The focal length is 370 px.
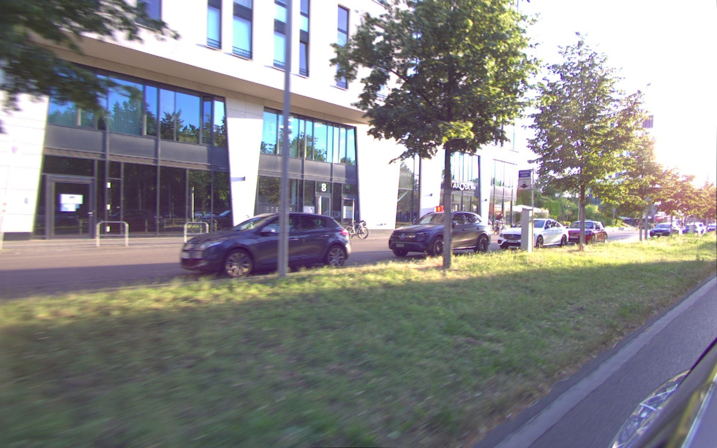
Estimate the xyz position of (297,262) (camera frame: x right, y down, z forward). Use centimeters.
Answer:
(-133, 99, 885)

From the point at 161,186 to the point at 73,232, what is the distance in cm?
381

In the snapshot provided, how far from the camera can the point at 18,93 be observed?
5318mm

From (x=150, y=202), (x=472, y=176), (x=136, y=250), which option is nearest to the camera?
(x=136, y=250)

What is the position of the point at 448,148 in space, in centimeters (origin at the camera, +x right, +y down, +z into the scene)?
(242, -176, 946)

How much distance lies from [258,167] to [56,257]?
11035 mm

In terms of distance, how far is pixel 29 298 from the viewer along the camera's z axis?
5.06m

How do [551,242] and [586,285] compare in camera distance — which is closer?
[586,285]

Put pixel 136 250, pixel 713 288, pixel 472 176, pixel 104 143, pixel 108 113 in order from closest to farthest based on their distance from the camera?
1. pixel 108 113
2. pixel 713 288
3. pixel 136 250
4. pixel 104 143
5. pixel 472 176

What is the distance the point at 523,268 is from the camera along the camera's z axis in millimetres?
9163

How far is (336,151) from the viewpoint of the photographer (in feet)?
77.9

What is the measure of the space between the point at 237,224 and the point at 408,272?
431 cm

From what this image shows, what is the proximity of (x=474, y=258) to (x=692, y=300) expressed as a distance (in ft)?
15.7

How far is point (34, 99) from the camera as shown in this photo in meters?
5.13

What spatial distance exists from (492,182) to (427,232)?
86.0ft

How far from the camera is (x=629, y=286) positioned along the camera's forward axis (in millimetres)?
7492

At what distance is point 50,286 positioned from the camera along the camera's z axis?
682cm

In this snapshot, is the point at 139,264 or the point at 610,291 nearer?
the point at 610,291

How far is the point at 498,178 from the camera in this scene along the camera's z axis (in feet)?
120

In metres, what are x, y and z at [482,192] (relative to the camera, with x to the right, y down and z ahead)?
(12.07, -2.46, 34.85)

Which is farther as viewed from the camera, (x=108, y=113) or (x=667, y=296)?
(x=667, y=296)

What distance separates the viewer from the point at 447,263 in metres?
9.48

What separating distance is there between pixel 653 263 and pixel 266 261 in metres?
11.5
